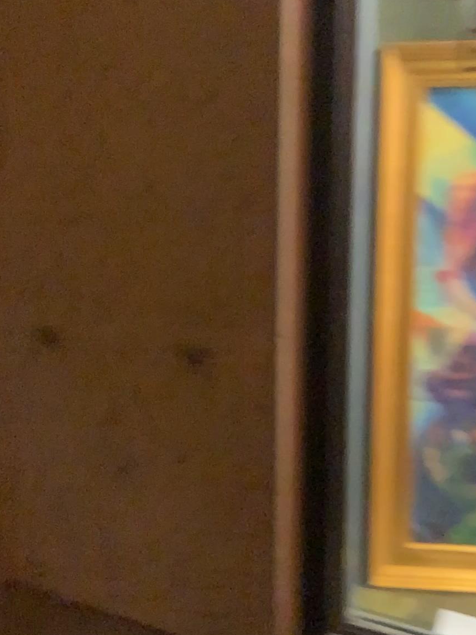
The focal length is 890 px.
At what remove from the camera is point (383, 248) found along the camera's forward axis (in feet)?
4.94

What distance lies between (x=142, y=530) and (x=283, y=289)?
1.56 ft

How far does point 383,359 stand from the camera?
1.53 m

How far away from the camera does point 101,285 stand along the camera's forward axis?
1.39 metres

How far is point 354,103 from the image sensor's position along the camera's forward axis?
1.28m

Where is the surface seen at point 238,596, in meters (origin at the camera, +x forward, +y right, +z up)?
(1.37, 0.00, -0.42)

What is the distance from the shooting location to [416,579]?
1.56m

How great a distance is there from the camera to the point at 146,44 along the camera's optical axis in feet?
4.18

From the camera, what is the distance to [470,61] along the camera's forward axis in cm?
137

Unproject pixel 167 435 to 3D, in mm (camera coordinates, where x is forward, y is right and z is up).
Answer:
(1377, -108, -180)

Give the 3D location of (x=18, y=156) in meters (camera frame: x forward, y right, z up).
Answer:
(1.42, -0.35, 0.26)

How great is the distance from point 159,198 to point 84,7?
309mm

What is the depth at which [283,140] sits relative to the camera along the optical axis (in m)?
1.20

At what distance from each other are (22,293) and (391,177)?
642 mm

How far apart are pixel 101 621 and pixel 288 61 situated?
3.14ft

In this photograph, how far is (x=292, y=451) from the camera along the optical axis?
1283 mm
